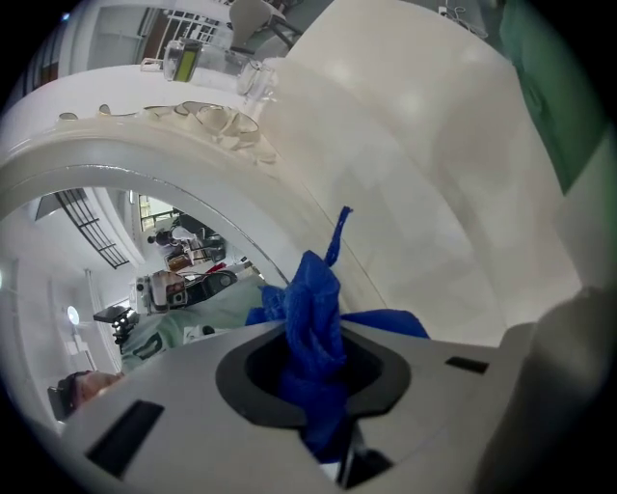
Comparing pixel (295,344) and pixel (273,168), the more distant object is pixel (273,168).
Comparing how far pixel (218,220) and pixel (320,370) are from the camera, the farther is pixel (218,220).
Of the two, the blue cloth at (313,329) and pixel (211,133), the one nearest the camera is the blue cloth at (313,329).
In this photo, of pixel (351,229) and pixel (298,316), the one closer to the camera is pixel (298,316).
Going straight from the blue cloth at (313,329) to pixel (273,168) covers 7.4 inches.
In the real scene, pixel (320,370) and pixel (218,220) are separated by 5.9 inches, point to point.
